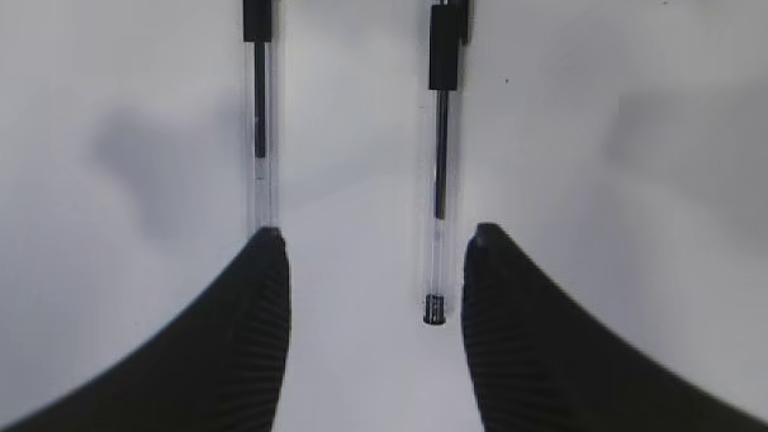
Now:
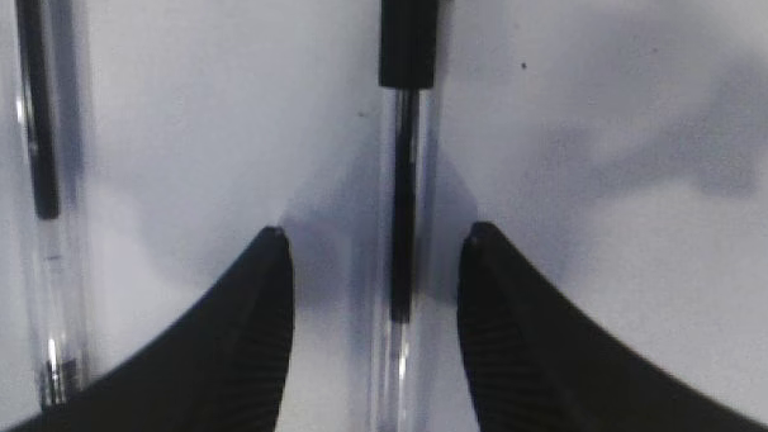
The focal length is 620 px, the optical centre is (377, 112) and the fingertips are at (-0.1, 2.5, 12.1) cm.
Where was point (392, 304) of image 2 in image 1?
[435, 207]
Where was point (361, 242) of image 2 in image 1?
[419, 175]
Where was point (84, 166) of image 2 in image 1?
[278, 133]
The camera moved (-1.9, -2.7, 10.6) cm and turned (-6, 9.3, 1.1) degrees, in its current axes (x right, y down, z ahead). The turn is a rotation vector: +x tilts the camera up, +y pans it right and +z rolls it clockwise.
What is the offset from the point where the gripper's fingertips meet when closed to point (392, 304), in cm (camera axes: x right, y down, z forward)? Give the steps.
Match in image 1: (435, 207)
Lens distortion: small
Corrected for the turn = (435, 207) rotated by (6, -9.3, -1.1) degrees = (335, 141)
Parallax in y = 141 - 304 = -163 px
Pixels from centre = 141 - 112 = 29 px
Depth = (focal length * move down - pixels from centre * move ahead) / parallax = (620 * (-2.7) - 29 * 10.6) / (-163) = (-1674 - 307.4) / (-163) = -1981.4 / (-163) = 12.2 cm
Right of the camera = (x - centre x) * depth / focal length = (392 - 377) * 12.2 / 620 = 0.3 cm
Down from the camera = (y - centre y) * depth / focal length = (304 - 112) * 12.2 / 620 = 3.8 cm
From the fingertips = (right, down, depth) - fingertips = (0.3, 3.8, 12.2) - (-0.1, 2.5, 12.1) = (0.4, 1.3, 0.1) cm
Would the fingertips close on that exact spot? maybe
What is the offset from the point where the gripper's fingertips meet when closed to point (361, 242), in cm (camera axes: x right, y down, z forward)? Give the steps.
Match in image 1: (419, 175)
Lens distortion: small
Corrected for the turn = (419, 175) rotated by (6, -9.3, -1.1) degrees = (319, 110)
Parallax in y = 110 - 242 = -132 px
Pixels from centre = 110 - 112 = -2 px
Depth = (focal length * move down - pixels from centre * move ahead) / parallax = (620 * (-2.7) - (-2) * 10.6) / (-132) = (-1674 - (-21.2)) / (-132) = -1652.8 / (-132) = 12.5 cm
Right of the camera = (x - centre x) * depth / focal length = (361 - 377) * 12.5 / 620 = -0.3 cm
Down from the camera = (y - centre y) * depth / focal length = (242 - 112) * 12.5 / 620 = 2.6 cm
From the fingertips = (right, down, depth) - fingertips = (-0.3, 2.6, 12.5) - (-0.1, 2.5, 12.1) = (-0.2, 0.1, 0.4) cm
Would the fingertips close on that exact spot? yes
